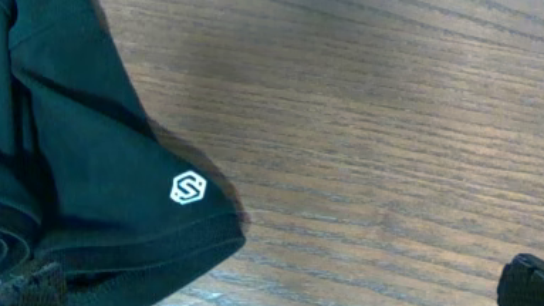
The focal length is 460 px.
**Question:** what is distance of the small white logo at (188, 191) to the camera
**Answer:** Approx. 24.2 centimeters.

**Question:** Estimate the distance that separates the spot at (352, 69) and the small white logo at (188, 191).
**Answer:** Approx. 12.1 centimeters.

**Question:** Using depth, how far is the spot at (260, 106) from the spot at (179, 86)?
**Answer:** Approx. 4.8 centimeters.

